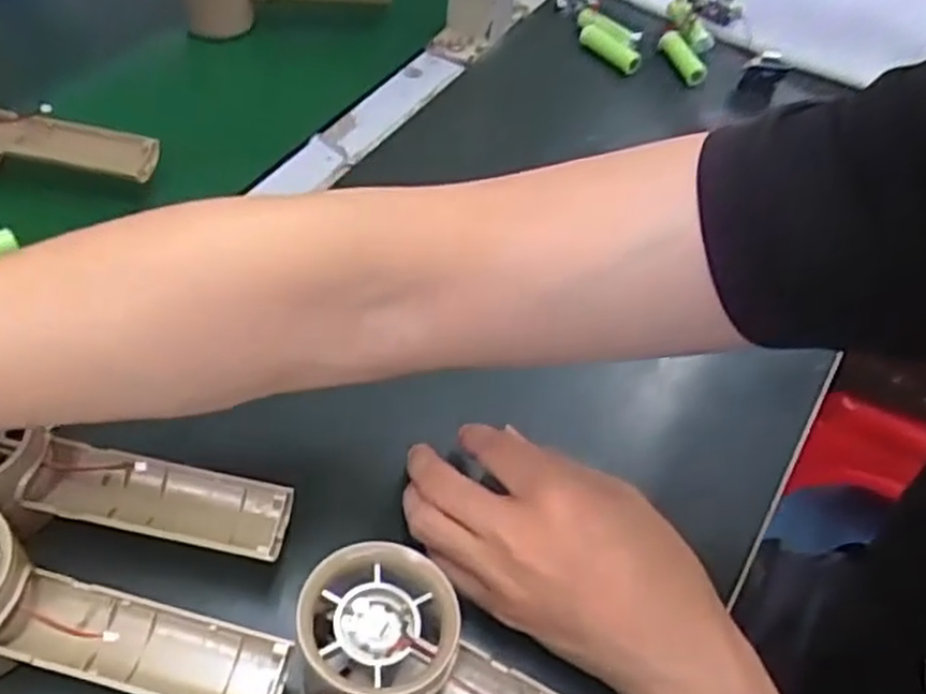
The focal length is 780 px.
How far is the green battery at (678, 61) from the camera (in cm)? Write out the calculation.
Endpoints: (662, 33), (702, 83)
Actual span: about 4.7 cm
Apparent span = sqrt((702 - 662)^2 + (83 - 33)^2) = 64 px
Distance from the camera = focal length * actual span / apparent span = 780 * 4.7 / 64 = 57.3 cm
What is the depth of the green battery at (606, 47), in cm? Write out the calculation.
Endpoints: (580, 30), (638, 68)
Actual span: about 5.2 cm
Apparent span = sqrt((638 - 580)^2 + (68 - 30)^2) = 69 px
Distance from the camera = focal length * actual span / apparent span = 780 * 5.2 / 69 = 58.8 cm
